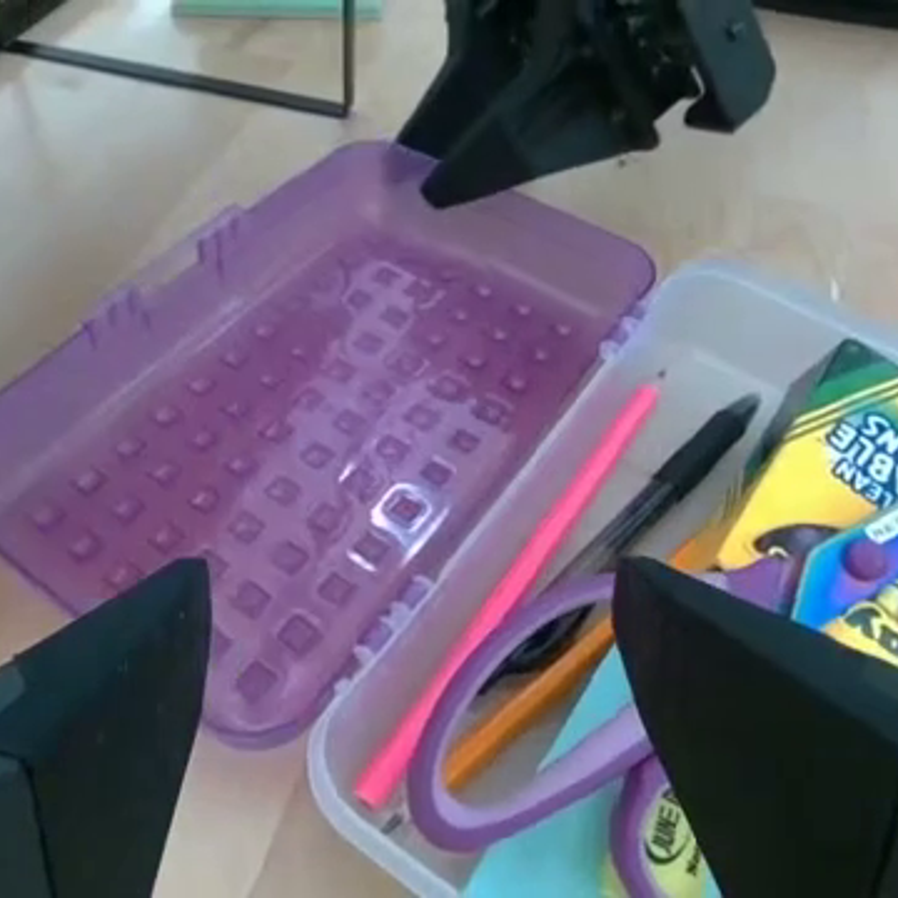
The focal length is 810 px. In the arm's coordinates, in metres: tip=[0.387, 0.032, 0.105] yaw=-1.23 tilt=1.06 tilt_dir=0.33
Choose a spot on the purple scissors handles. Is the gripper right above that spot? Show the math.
Purple scissors handles: at (525, 732)
Spot straight below the gripper: (379, 823)
Error right in the image ≈ 0.038 m
Error up in the image ≈ 0.025 m
Image right, in the arm's axes = (cos(yaw), sin(yaw)) = (cos(-1.23), sin(-1.23)) = (0.334, -0.942)
Image up, in the arm's axes = (-sin(yaw), cos(yaw)) = (0.942, 0.334)
Move = error right · image right + error up · image up = 0.038 · (0.334, -0.942) + 0.025 · (0.942, 0.334) = (0.036, -0.027) m
Target = tip + move = (0.387, 0.032) + (0.036, -0.027) = (0.423, 0.005) m
Length of the move = √(0.036² + (-0.027)²) = 0.045 m
Lined up (within 0.02 m)? 0.045 ≥ 0.02, so no
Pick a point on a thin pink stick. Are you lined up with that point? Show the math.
Thin pink stick: at (510, 594)
Spot straight below the gripper: (379, 823)
Error right in the image ≈ 0.038 m
Error up in the image ≈ 0.062 m
Image right, in the arm's axes = (cos(yaw), sin(yaw)) = (cos(-1.23), sin(-1.23)) = (0.334, -0.942)
Image up, in the arm's axes = (-sin(yaw), cos(yaw)) = (0.942, 0.334)
Move = error right · image right + error up · image up = 0.038 · (0.334, -0.942) + 0.062 · (0.942, 0.334) = (0.071, -0.015) m
Target = tip + move = (0.387, 0.032) + (0.071, -0.015) = (0.458, 0.017) m
Length of the move = √(0.071² + (-0.015)²) = 0.073 m
Lined up (within 0.02 m)? 0.073 ≥ 0.02, so no
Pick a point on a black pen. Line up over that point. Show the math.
Black pen: at (662, 502)
Spot straight below the gripper: (379, 823)
Error right in the image ≈ 0.090 m
Error up in the image ≈ 0.094 m
Image right, in the arm's axes = (cos(yaw), sin(yaw)) = (cos(-1.23), sin(-1.23)) = (0.334, -0.942)
Image up, in the arm's axes = (-sin(yaw), cos(yaw)) = (0.942, 0.334)
Move = error right · image right + error up · image up = 0.090 · (0.334, -0.942) + 0.094 · (0.942, 0.334) = (0.119, -0.053) m
Target = tip + move = (0.387, 0.032) + (0.119, -0.053) = (0.506, -0.021) m
Length of the move = √(0.119² + (-0.053)²) = 0.130 m
Lined up already (within 0.02 m)? 0.130 ≥ 0.02, so no
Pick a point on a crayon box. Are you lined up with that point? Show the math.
Crayon box: at (844, 467)
Spot straight below the gripper: (379, 823)
Error right in the image ≈ 0.124 m
Error up in the image ≈ 0.081 m
Image right, in the arm's axes = (cos(yaw), sin(yaw)) = (cos(-1.23), sin(-1.23)) = (0.334, -0.942)
Image up, in the arm's axes = (-sin(yaw), cos(yaw)) = (0.942, 0.334)
Move = error right · image right + error up · image up = 0.124 · (0.334, -0.942) + 0.081 · (0.942, 0.334) = (0.118, -0.090) m
Target = tip + move = (0.387, 0.032) + (0.118, -0.090) = (0.505, -0.058) m
Length of the move = √(0.118² + (-0.090)²) = 0.148 m
Lined up (within 0.02 m)? 0.148 ≥ 0.02, so no
